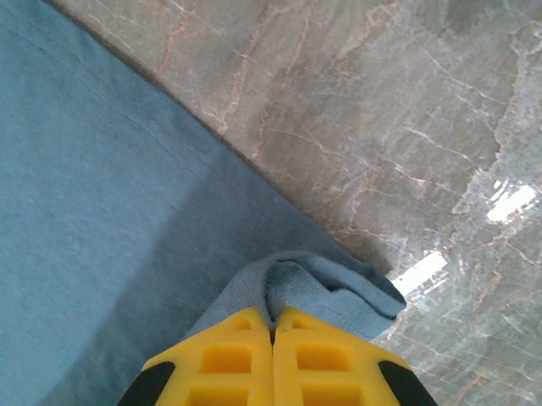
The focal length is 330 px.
Is the point at 143,232 farther from the camera than the point at 420,32? yes
Which one is closer up, the point at 322,30 or the point at 419,251? Answer in a sentence. Comparing the point at 322,30 with the point at 419,251, the nearer to the camera is the point at 322,30.
Depth of the point at 165,24 from the viewer in millimetres? Answer in a sentence. The estimated depth of the point at 165,24 from the camera is 125 mm.
Please report the distance between the lens and the point at 43,81. (Unit: millimetres) Answer in a sentence. Relative to the camera, the point at 43,81 sits at a depth of 139 mm.
Would you say the point at 265,228 sits under 300 mm away from the camera? yes
In three-dimensional space, how far apart are the point at 165,24 and the point at 43,81 in millimetres? Answer in a sentence. Measured point to point, the point at 165,24 and the point at 43,81 are 60 mm apart.
